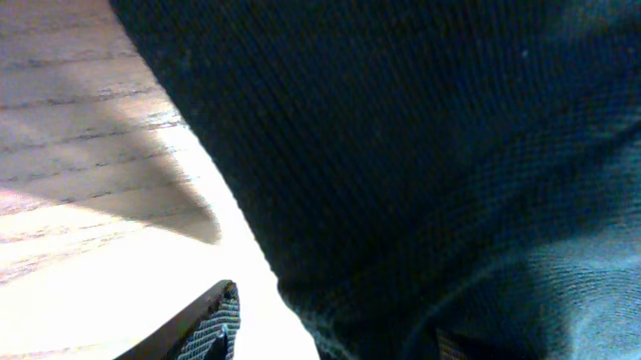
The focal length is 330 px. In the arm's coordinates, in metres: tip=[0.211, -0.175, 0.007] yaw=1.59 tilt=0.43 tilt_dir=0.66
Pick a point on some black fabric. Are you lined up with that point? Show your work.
Black fabric: pixel (421, 150)
Where the gripper would land: (319, 295)
Error right in the image ≈ 0.025 m
Error up in the image ≈ 0.046 m
Image right, in the arm's axes = (cos(yaw), sin(yaw)) = (cos(1.59), sin(1.59)) = (-0.019, 1.000)
Image up, in the arm's axes = (-sin(yaw), cos(yaw)) = (-1.000, -0.019)
Move = error right * image right + error up * image up = 0.025 * (-0.019, 1.000) + 0.046 * (-1.000, -0.019) = (-0.046, 0.024) m
Goal = tip + move = (0.211, -0.175) + (-0.046, 0.024) = (0.165, -0.151) m
Distance to move = sqrt((-0.046)^2 + 0.024^2) = 0.052 m
Lined up (within 0.02 m)? 0.052 >= 0.02, so no
